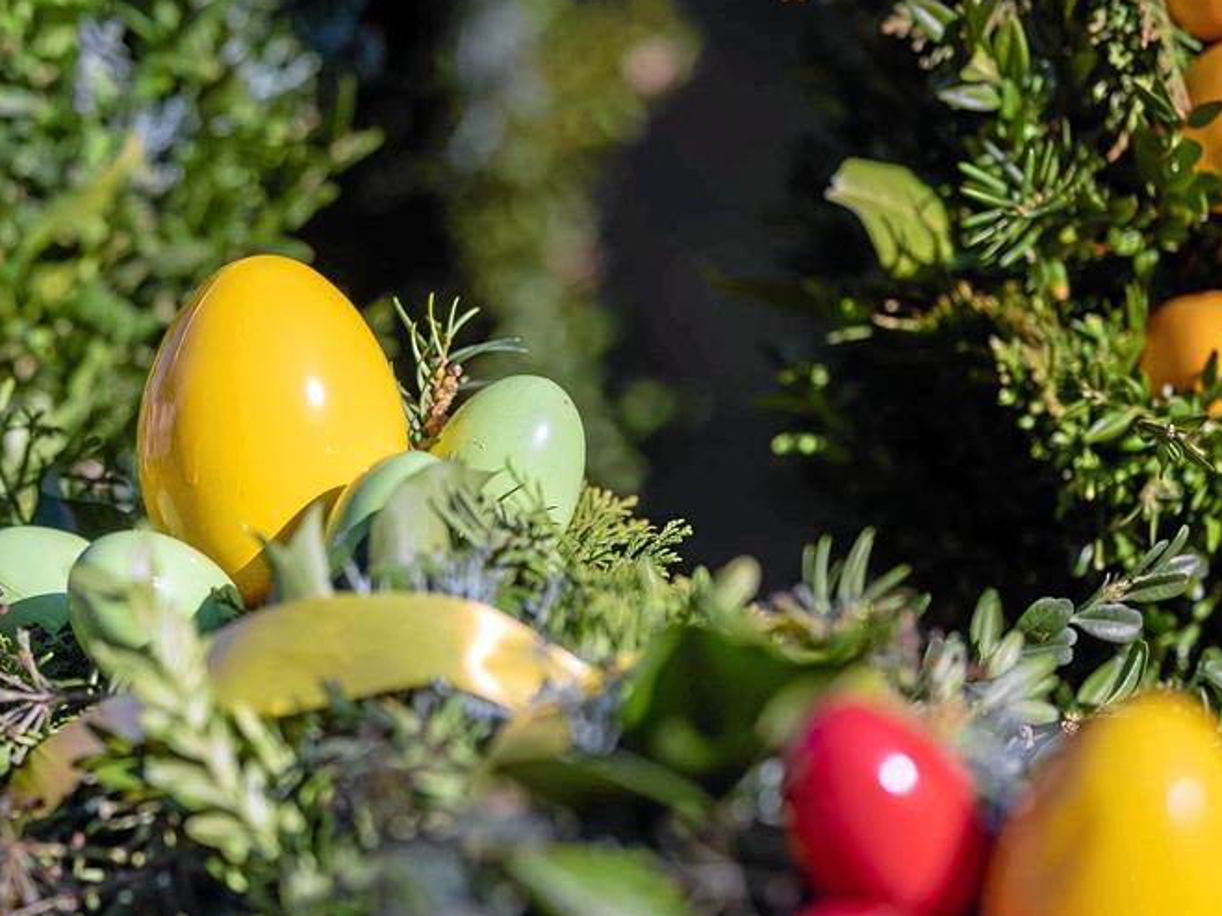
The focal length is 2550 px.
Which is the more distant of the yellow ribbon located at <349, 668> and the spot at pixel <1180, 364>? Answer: In this photo, of the yellow ribbon located at <349, 668> and the spot at pixel <1180, 364>, the more distant one is the spot at pixel <1180, 364>.
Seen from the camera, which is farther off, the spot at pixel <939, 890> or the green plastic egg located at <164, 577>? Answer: Comparing the green plastic egg located at <164, 577> and the spot at pixel <939, 890>, the more distant object is the green plastic egg located at <164, 577>.
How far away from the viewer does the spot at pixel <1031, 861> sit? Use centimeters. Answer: From the lens, the spot at pixel <1031, 861> is about 66.4cm away.
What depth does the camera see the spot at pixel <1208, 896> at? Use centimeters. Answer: The camera depth at the spot at pixel <1208, 896> is 65.4cm.
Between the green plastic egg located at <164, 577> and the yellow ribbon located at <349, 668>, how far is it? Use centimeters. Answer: Measured in 3D, the distance from the yellow ribbon located at <349, 668> to the green plastic egg located at <164, 577> is 11.5cm.
